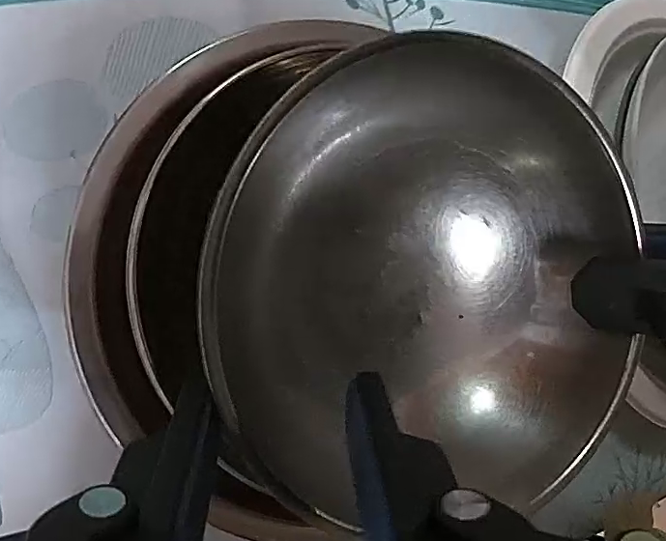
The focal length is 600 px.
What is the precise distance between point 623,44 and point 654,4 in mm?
44

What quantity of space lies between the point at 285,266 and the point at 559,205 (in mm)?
72

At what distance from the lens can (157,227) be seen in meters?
0.14

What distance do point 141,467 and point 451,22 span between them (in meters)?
0.22

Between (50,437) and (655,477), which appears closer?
(50,437)

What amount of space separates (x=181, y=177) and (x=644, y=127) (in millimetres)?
220

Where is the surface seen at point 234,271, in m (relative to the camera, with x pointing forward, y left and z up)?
(0.125, 0.021, 0.000)

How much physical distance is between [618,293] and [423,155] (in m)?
0.06

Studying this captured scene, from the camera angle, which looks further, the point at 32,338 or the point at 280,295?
the point at 32,338

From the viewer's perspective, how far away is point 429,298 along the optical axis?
0.14m

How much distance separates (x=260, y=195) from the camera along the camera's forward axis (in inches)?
4.92

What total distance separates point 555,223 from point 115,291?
11.3cm

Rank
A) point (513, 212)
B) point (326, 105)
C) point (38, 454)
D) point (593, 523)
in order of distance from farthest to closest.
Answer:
point (593, 523) > point (38, 454) > point (513, 212) > point (326, 105)

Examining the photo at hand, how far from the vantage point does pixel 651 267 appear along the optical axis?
0.419 feet

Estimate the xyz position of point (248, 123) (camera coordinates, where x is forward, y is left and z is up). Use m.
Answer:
(0.149, 0.021, 0.038)

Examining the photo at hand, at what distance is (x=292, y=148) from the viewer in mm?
125

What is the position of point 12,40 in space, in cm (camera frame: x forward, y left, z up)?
(17.8, 11.3, 8.2)

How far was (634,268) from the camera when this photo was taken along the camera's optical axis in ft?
0.43

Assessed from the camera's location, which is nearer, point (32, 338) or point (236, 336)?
point (236, 336)

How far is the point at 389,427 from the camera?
0.339 feet

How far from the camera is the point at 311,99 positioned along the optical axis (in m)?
0.12

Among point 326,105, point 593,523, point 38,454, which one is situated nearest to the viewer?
point 326,105

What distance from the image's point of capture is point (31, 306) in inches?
7.05
